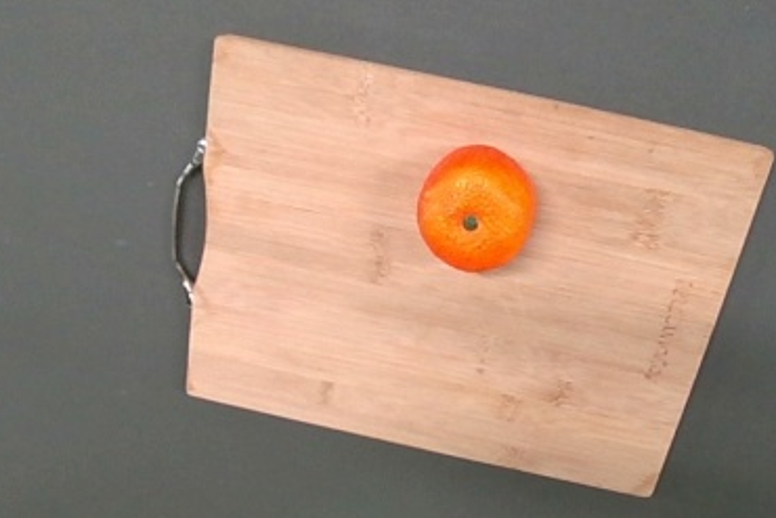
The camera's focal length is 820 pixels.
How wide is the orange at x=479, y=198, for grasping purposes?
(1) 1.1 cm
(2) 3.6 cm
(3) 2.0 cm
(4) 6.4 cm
(4)
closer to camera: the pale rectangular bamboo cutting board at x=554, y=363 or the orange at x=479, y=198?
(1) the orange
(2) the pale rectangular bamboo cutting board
(1)
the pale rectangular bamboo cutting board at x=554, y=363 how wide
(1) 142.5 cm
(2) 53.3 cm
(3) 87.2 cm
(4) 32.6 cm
(4)
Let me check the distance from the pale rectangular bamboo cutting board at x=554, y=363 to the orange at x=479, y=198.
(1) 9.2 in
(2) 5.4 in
(2)
